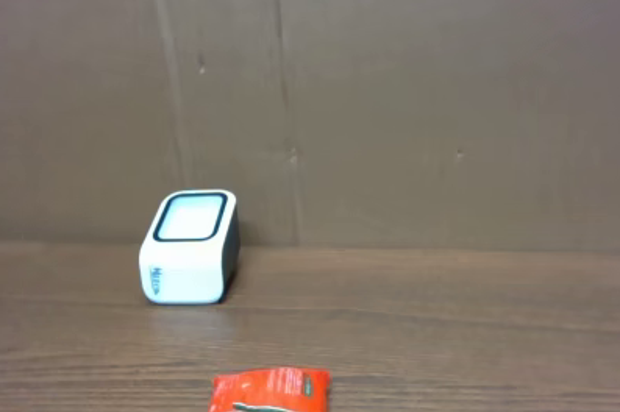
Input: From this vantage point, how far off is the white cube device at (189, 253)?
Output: 52 centimeters from the camera.
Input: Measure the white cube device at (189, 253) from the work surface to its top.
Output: Its top is 9 centimeters up.
